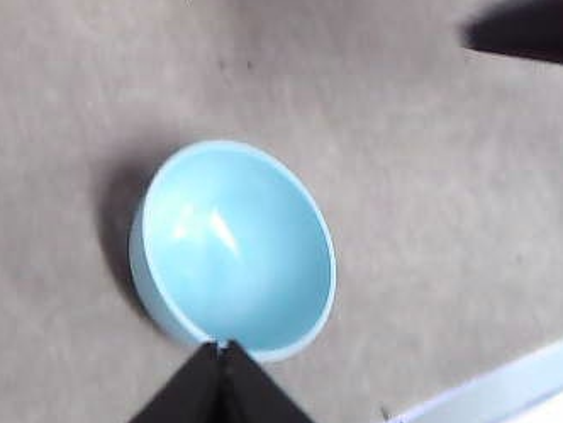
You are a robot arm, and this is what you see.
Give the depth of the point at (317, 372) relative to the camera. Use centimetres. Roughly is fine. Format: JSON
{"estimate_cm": 47}
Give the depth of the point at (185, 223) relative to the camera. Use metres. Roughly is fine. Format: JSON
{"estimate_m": 0.45}
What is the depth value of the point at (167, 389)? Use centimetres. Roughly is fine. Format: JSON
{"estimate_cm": 11}
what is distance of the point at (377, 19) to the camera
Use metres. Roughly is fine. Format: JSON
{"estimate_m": 0.63}
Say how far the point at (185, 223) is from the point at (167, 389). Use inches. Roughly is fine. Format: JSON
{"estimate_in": 14}
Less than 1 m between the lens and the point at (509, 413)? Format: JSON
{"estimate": true}
